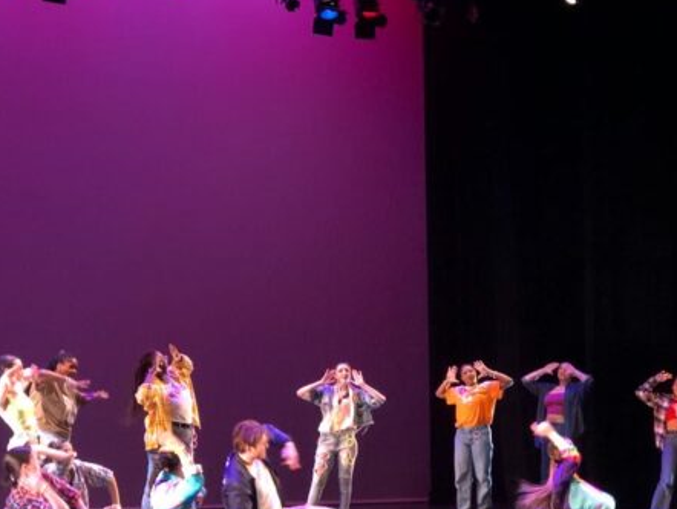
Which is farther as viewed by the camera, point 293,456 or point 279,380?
point 279,380

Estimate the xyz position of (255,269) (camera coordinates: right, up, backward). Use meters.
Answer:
(-0.80, -0.14, -13.53)

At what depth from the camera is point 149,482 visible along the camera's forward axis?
9.44 metres

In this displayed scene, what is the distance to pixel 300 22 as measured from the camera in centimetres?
1391

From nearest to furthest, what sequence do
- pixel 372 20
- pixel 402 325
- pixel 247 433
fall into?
pixel 247 433 → pixel 372 20 → pixel 402 325

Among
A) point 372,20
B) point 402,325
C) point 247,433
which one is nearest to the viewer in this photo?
point 247,433

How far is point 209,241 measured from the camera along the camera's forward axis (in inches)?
527

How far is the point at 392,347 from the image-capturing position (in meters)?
14.0

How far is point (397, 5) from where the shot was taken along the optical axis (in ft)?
46.8

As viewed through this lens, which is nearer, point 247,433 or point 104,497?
point 247,433

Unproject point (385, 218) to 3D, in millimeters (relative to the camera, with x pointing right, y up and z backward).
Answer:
(464, 357, -14060)

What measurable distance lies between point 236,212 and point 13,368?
16.4 feet

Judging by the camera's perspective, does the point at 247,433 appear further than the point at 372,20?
No

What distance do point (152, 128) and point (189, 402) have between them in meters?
4.23

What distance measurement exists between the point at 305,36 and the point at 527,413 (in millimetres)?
4274

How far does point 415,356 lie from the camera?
46.1 feet

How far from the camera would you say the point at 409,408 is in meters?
14.0

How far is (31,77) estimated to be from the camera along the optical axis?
1288 centimetres

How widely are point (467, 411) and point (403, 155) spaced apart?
3.22 meters

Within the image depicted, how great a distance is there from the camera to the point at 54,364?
376 inches

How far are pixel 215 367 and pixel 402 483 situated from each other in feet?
7.48

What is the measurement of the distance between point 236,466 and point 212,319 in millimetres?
5791

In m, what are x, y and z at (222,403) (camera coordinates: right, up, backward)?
(-1.08, -1.40, -13.24)
